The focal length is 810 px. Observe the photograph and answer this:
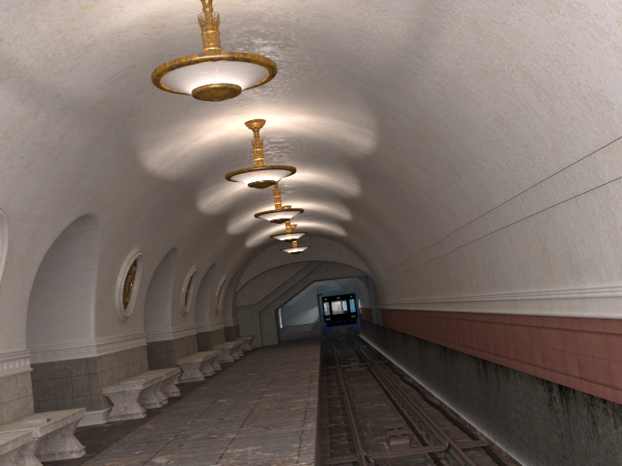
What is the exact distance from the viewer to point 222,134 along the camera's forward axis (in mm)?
11737

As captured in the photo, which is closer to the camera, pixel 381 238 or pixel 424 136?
pixel 424 136

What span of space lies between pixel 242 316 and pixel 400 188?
770 inches

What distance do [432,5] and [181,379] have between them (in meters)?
13.3

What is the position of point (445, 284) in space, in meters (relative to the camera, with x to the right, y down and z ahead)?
(2.37, 0.91, 14.13)

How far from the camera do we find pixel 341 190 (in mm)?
17167

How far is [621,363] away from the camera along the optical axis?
20.0 feet

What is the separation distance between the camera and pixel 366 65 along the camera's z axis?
8.21 meters

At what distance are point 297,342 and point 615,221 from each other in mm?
26687

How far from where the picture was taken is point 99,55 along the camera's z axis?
7.29 m

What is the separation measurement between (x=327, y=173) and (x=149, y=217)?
3.82 m

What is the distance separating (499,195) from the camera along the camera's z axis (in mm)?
8540

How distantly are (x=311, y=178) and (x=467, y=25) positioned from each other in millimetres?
10623

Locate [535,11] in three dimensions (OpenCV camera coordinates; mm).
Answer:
(1425, -1403, 5115)

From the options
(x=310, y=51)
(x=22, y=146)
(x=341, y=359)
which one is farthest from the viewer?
(x=341, y=359)

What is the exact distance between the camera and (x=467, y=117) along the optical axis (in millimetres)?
7800

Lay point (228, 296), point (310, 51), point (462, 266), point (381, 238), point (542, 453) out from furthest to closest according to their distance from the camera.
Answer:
point (228, 296)
point (381, 238)
point (462, 266)
point (542, 453)
point (310, 51)

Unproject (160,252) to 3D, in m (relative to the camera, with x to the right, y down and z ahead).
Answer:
(-2.86, 0.38, 15.44)

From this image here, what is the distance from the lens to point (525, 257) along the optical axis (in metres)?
8.43

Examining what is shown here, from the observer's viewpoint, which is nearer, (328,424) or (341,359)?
(328,424)

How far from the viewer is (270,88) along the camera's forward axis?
9812 mm

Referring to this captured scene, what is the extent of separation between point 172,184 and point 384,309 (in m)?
17.2

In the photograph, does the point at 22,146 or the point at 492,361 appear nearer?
the point at 22,146
